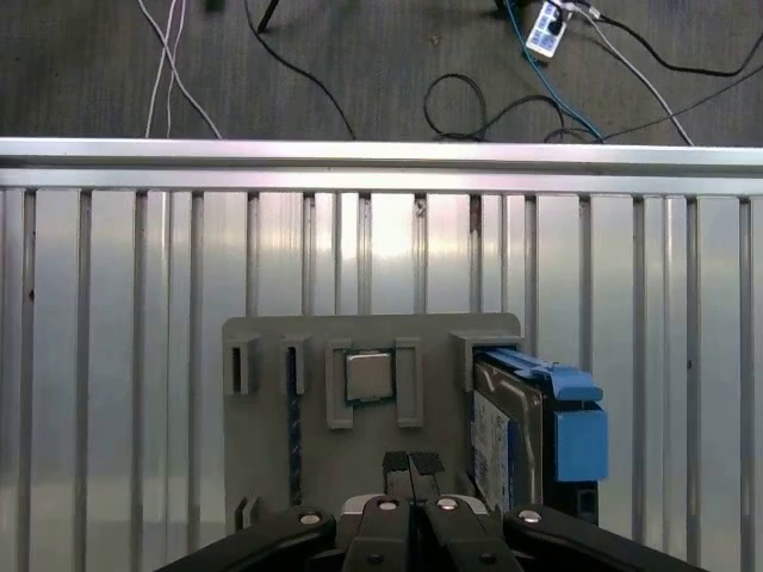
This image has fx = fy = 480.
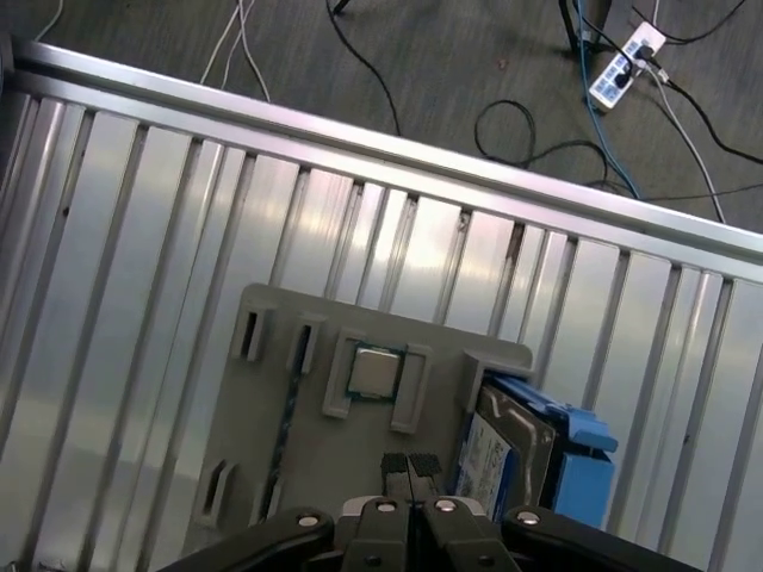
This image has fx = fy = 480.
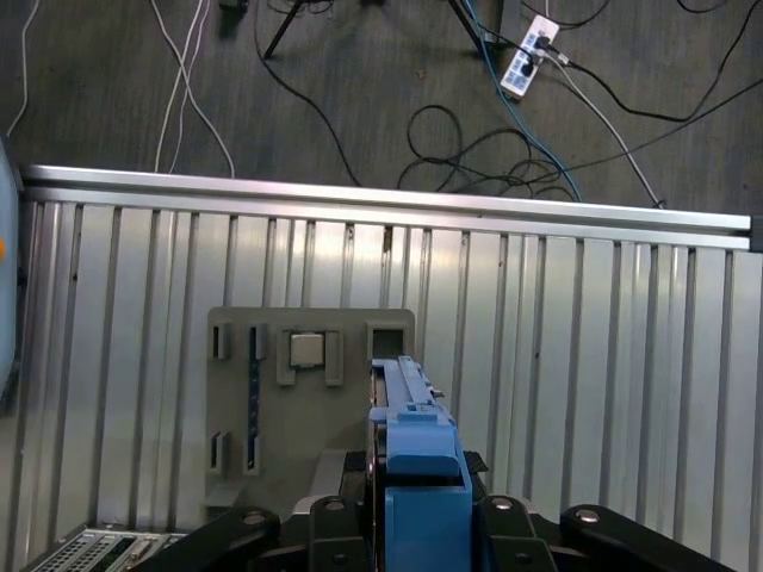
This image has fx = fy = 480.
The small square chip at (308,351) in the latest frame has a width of 3.2 centimetres.
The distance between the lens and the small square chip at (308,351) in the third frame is 46.5 centimetres.
